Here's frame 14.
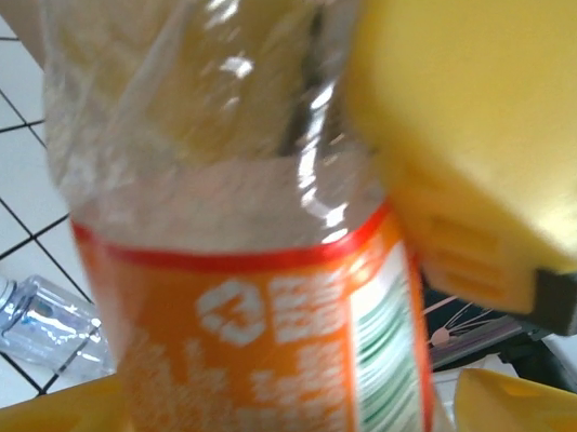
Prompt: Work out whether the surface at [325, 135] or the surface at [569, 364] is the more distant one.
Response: the surface at [569, 364]

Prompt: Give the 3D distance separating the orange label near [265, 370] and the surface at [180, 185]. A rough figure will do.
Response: roughly 2 cm

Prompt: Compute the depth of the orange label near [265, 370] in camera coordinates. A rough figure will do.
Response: roughly 4 cm

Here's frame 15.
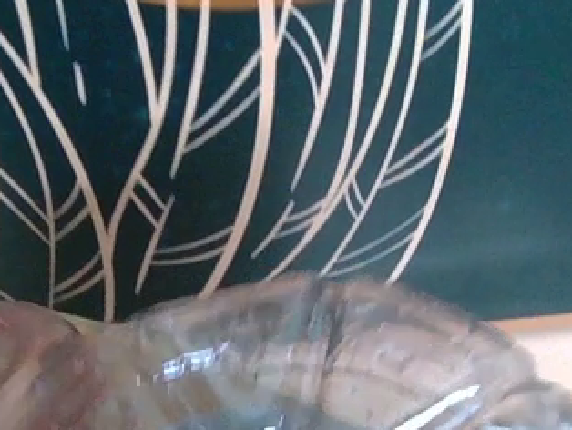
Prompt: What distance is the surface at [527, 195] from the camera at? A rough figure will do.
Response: roughly 32 cm

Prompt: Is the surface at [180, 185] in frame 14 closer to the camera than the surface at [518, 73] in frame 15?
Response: yes

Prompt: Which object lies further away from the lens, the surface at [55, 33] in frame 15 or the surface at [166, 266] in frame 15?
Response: the surface at [166, 266] in frame 15

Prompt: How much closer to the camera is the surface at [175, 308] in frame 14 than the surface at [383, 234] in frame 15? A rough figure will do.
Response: 28 cm

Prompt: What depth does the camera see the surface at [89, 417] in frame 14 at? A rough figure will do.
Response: roughly 7 cm

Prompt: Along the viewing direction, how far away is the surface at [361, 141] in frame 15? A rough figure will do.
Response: roughly 29 cm

